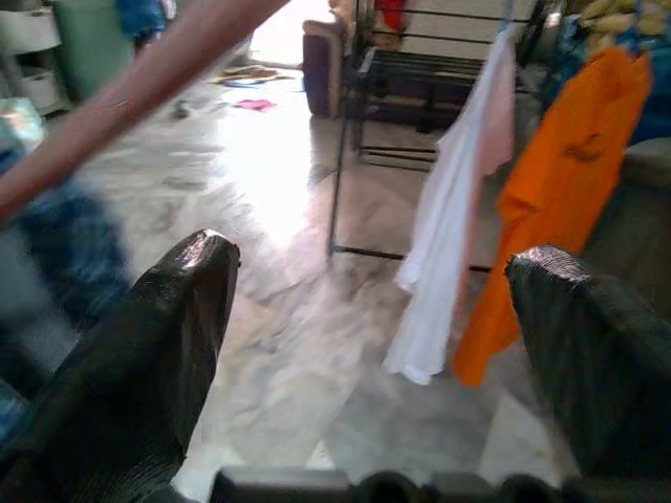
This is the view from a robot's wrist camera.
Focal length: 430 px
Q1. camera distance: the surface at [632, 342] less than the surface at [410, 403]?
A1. yes

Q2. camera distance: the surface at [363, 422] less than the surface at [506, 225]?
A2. no

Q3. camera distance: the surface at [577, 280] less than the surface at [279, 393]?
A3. yes

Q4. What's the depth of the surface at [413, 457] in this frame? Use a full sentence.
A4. The distance from the camera to the surface at [413, 457] comes out to 34.0 inches.

